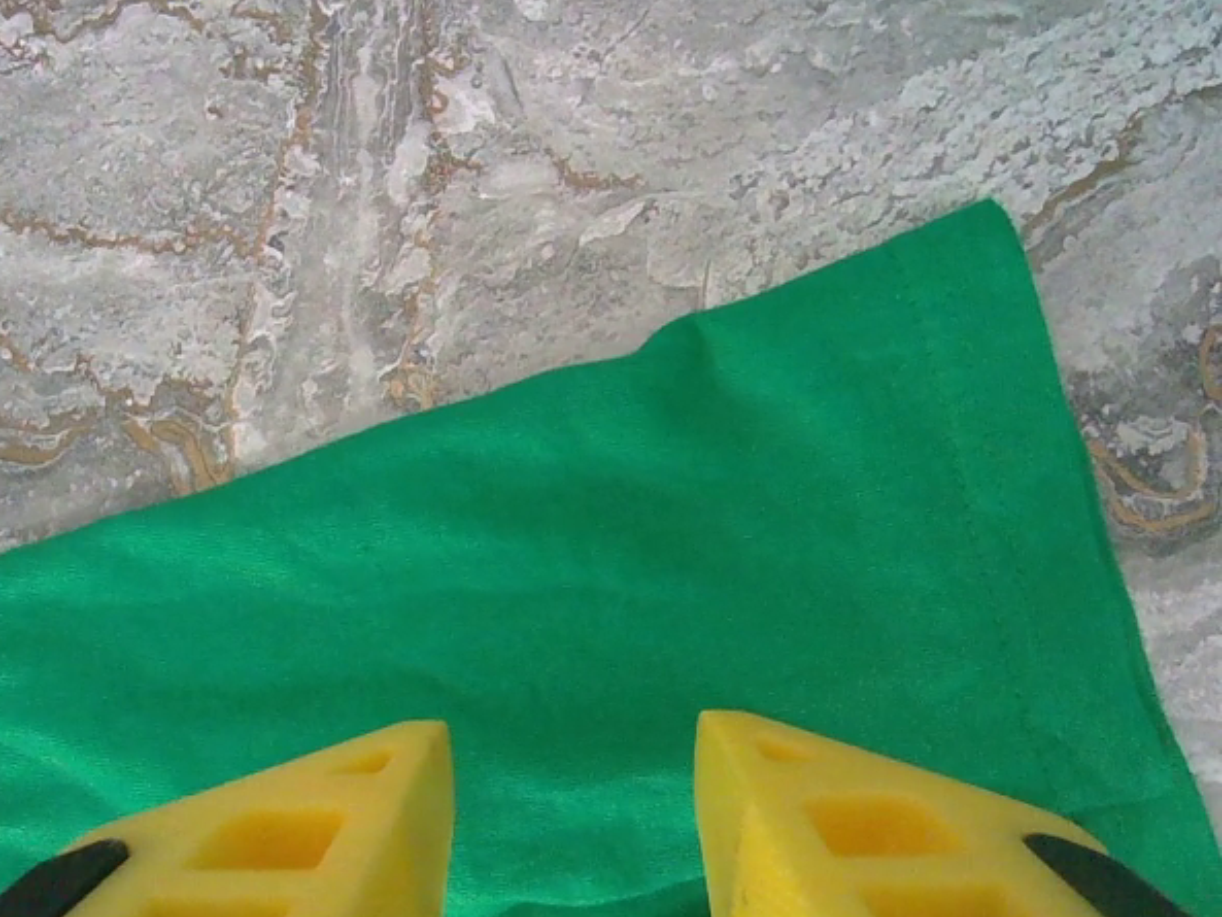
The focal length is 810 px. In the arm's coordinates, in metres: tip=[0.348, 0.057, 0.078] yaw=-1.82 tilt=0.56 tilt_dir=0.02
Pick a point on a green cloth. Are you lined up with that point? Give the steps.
Green cloth: at (812, 512)
Where the gripper would land: (624, 667)
Offset right in the image ≈ 0.035 m
Offset up in the image ≈ 0.029 m
Image right, in the arm's axes = (cos(yaw), sin(yaw)) = (cos(-1.82), sin(-1.82)) = (-0.247, -0.969)
Image up, in the arm's axes = (-sin(yaw), cos(yaw)) = (0.969, -0.247)
Move = offset right * image right + offset up * image up = 0.035 * (-0.247, -0.969) + 0.029 * (0.969, -0.247) = (0.019, -0.041) m
New position = tip + move = (0.348, 0.057) + (0.019, -0.041) = (0.367, 0.016) m
Distance to move = sqrt(0.019^2 + (-0.041)^2) = 0.045 m
Lined up (within 0.02 m)? 0.045 >= 0.02, so no
